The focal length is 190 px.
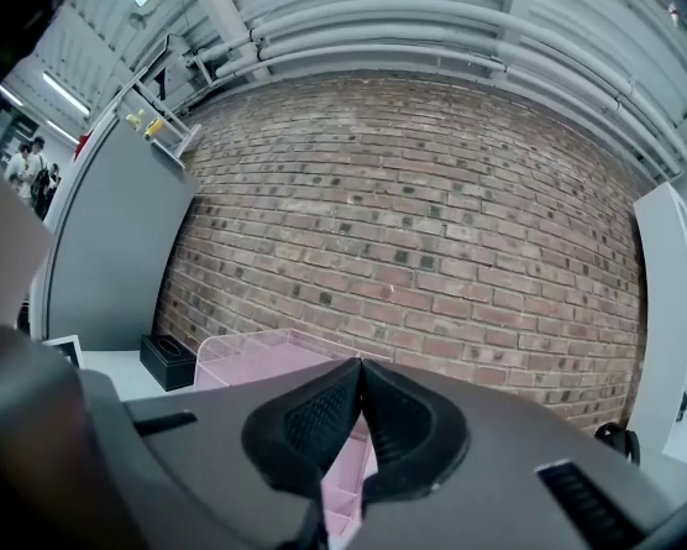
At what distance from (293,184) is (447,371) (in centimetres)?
84.2

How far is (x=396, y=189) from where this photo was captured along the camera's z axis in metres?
0.587

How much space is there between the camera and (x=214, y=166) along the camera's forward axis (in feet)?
2.859

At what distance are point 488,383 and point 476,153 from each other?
82.4cm

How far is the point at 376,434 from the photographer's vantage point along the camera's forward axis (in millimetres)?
86

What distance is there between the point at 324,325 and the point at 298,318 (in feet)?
0.293

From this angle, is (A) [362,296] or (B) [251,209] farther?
(B) [251,209]

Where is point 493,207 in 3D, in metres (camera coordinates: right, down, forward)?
(0.511, -0.231, 0.496)

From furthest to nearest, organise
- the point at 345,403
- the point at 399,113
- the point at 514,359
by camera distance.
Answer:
the point at 399,113, the point at 514,359, the point at 345,403

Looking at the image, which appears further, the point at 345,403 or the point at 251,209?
the point at 251,209

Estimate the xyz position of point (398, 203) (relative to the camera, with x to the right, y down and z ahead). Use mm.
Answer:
(181, -239, 576)

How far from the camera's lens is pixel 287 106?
0.847 m

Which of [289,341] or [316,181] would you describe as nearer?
[289,341]

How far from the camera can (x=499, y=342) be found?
42.6 centimetres

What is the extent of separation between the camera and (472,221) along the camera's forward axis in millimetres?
507

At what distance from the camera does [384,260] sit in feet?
1.809

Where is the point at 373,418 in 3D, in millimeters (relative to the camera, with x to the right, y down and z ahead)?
(15, 81, 90)

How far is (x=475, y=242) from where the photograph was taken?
0.495 m

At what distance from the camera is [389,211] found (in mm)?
577

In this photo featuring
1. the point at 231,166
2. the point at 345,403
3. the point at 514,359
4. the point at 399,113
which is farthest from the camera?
the point at 231,166

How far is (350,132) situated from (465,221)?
0.609m

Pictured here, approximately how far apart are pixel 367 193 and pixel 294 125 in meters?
0.611

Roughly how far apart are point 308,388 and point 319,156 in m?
0.828
